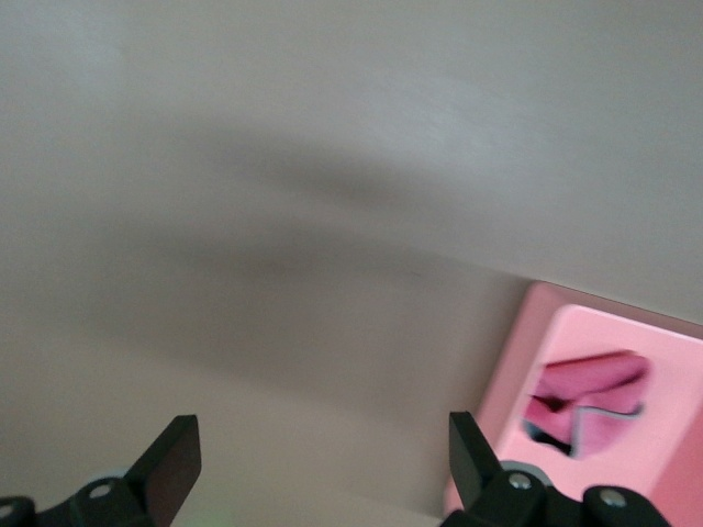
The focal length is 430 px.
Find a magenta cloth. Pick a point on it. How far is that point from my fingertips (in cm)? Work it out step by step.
Where the fingertips would meet: at (326, 419), depth ~ 16.4 cm
Magenta cloth: at (587, 400), depth ~ 47.2 cm
Forward = object depth - fingertip depth = 47.2 - 16.4 = 30.8 cm
Right of the fingertips ~ 27.1 cm
Down from the fingertips ~ 9.1 cm
Distance = sqrt(forward**2 + right**2 + down**2) = sqrt(30.8**2 + 27.1**2 + 9.1**2) = 42.0 cm
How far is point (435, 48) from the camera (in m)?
0.407
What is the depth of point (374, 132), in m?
0.432
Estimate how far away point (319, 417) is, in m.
0.523
